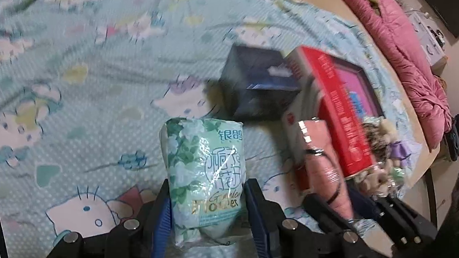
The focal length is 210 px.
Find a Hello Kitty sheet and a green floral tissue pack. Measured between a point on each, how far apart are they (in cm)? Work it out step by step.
Hello Kitty sheet: at (71, 71), depth ≈ 21.4 cm
Green floral tissue pack: at (205, 176), depth ≈ 10.6 cm
Offset in the image plane ≈ 20.2 cm
Depth offset = 21.4 − 10.6 = 10.8 cm
Straight-line distance = √(offset in the image plane² + depth offset²) = √(20.2² + 10.8²) = 22.9 cm
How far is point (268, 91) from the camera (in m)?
0.226
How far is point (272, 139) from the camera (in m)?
0.272
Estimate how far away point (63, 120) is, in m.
0.192
